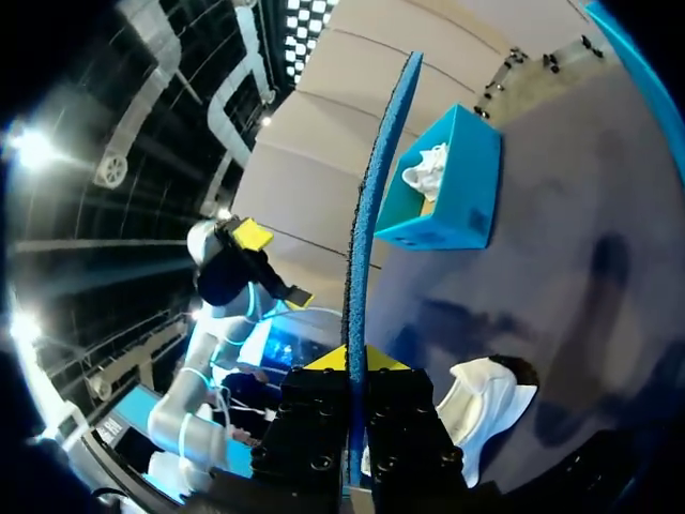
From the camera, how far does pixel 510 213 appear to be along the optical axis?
349mm

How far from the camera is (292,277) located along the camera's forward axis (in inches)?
78.05

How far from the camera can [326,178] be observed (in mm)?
1739

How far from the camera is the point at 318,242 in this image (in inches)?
75.12

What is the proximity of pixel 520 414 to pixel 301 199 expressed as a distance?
1.877 meters

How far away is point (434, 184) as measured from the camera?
56.4 centimetres

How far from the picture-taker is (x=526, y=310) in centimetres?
26.1

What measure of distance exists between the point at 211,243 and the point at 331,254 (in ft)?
5.402

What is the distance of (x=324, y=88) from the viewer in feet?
5.623

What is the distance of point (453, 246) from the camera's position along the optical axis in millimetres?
483

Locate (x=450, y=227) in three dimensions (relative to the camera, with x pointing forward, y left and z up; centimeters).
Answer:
(37.8, -16.5, 6.4)

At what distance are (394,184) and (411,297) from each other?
1.238 ft

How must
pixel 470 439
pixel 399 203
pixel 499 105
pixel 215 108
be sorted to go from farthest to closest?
pixel 215 108 > pixel 499 105 > pixel 399 203 > pixel 470 439

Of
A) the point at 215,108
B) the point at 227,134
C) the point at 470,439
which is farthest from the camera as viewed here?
the point at 227,134

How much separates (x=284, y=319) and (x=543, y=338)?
2.125m

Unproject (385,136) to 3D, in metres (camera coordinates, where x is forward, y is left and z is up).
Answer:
(0.076, -0.011, 0.048)

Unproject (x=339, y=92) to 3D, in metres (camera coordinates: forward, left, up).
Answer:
(1.747, 0.179, 1.675)

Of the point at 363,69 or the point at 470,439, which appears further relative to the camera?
the point at 363,69

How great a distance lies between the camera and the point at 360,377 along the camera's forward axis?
82 mm

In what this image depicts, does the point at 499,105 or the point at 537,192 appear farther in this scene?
the point at 499,105

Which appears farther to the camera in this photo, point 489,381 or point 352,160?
point 352,160

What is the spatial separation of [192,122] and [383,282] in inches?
191.70

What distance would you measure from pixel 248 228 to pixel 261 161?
180.0cm
